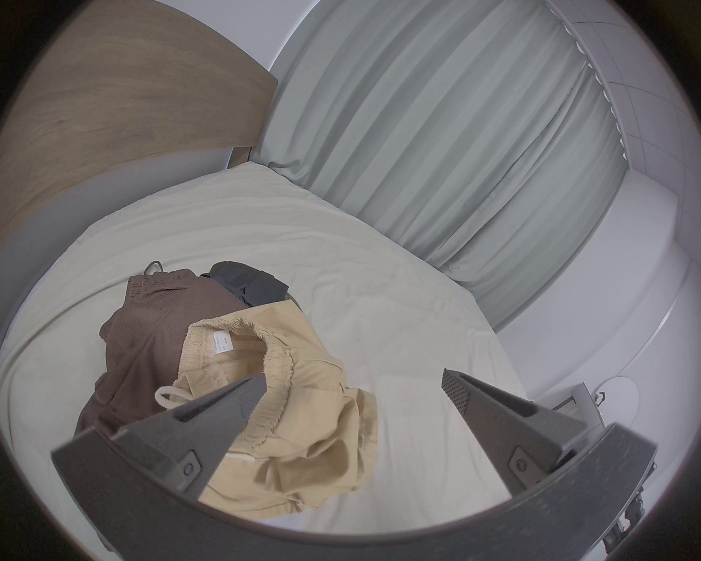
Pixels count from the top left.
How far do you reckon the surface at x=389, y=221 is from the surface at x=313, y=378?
Approx. 117.6 cm.
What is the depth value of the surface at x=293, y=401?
Approx. 14.6 cm.
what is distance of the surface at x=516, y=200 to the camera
Approx. 101.8 cm.
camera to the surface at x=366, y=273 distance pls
Approx. 68.0 cm.
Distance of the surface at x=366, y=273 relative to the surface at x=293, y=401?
Approx. 56.1 cm.
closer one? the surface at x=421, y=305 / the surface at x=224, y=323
The surface at x=224, y=323.
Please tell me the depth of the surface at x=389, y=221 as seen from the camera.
Approx. 119.7 cm.
